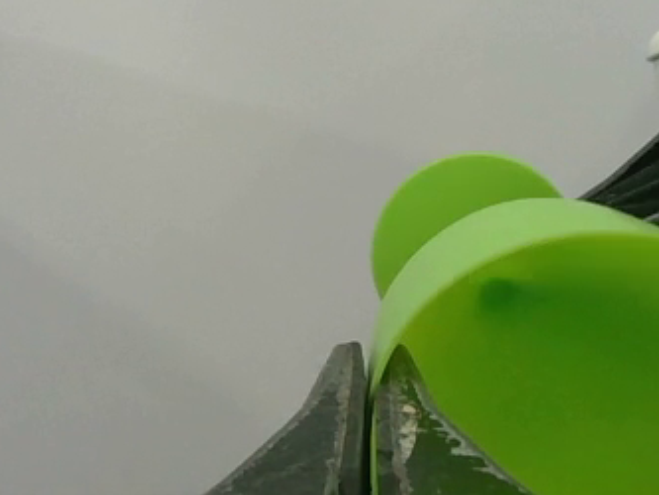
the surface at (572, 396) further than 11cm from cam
Yes
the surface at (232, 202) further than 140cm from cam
No
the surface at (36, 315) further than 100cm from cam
No
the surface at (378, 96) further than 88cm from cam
No
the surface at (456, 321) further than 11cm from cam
Yes
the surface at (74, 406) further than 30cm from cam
Yes
